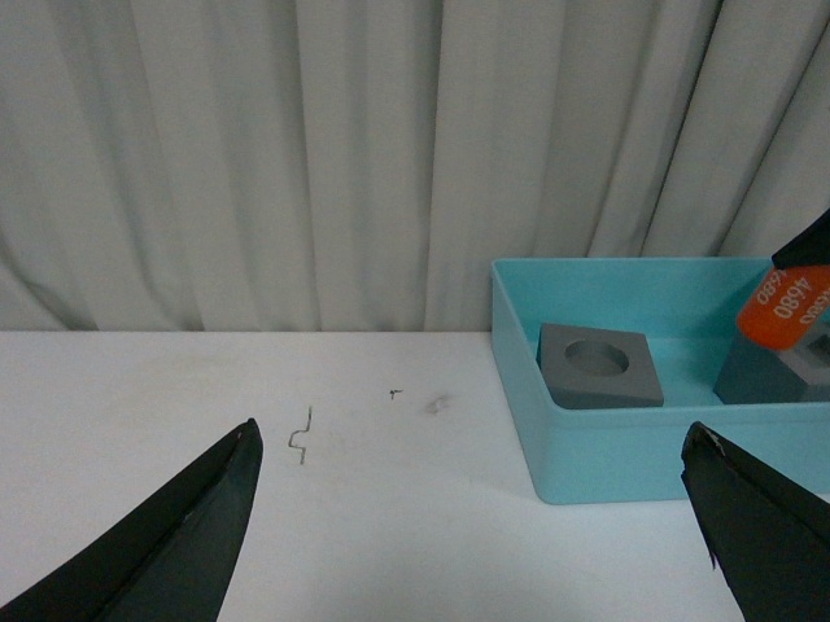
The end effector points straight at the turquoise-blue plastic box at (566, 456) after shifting 9.7 cm right and 19.5 cm down.
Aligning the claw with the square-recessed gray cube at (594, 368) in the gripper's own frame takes 13.9 cm right and 17.9 cm down.
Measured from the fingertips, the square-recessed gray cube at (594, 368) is 35.2 cm away.
